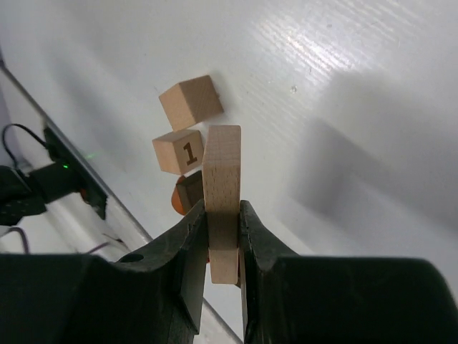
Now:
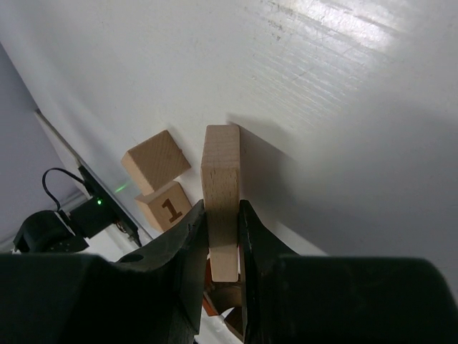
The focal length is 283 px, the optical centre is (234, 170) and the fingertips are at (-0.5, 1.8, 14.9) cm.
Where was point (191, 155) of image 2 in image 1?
[229, 101]
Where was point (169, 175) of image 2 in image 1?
[207, 114]
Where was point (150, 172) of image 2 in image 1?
[194, 107]
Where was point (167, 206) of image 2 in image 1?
[187, 149]
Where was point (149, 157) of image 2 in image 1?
[195, 93]
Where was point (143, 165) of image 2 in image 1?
[189, 99]
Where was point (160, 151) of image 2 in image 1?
[203, 91]
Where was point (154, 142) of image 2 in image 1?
[199, 82]
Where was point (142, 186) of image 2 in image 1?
[180, 120]
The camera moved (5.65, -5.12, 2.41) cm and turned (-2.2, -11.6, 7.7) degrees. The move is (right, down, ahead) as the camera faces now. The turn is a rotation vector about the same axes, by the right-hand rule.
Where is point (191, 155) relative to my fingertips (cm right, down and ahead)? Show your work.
In image 1: (229, 101)
Lens distortion: small
Corrected for the turn = (229, 101) rotated by (2.2, 11.6, -7.7) degrees = (277, 86)
Disparity in x = 277 − 191 = 86 px
Pixels from centre = 277 − 234 = 43 px
Depth = (focal length × move right − pixels from centre × move ahead) / disparity = (283 × 5.65 − 43 × 2.41) / 86 = (1598.95 − 103.63) / 86 = 1495.32 / 86 = 17.4 cm
Right of the camera = (x − centre x) × depth / focal length = (191 − 234) × 17.4 / 283 = -2.6 cm
Down from the camera = (y − centre y) × depth / focal length = (155 − 170) × 17.4 / 283 = -0.9 cm
From the fingertips = (right, down, depth) − fingertips = (-2.6, -0.9, 17.4) − (-0.5, 1.8, 14.9) = (-2.1, -2.7, 2.5) cm
Is that point where the fingertips would close? no
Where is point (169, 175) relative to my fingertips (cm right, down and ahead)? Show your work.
In image 1: (207, 114)
Lens distortion: small
Corrected for the turn = (207, 114) rotated by (2.2, 11.6, -7.7) degrees = (256, 103)
Disparity in x = 256 − 169 = 87 px
Pixels from centre = 256 − 234 = 22 px
Depth = (focal length × move right − pixels from centre × move ahead) / disparity = (283 × 5.65 − 22 × 2.41) / 87 = (1598.95 − 53.02) / 87 = 1545.93 / 87 = 17.8 cm
Right of the camera = (x − centre x) × depth / focal length = (169 − 234) × 17.8 / 283 = -4.1 cm
Down from the camera = (y − centre y) × depth / focal length = (175 − 170) × 17.8 / 283 = 0.3 cm
From the fingertips = (right, down, depth) − fingertips = (-4.1, 0.3, 17.8) − (-0.5, 1.8, 14.9) = (-3.6, -1.5, 2.9) cm
Is that point where the fingertips would close? no
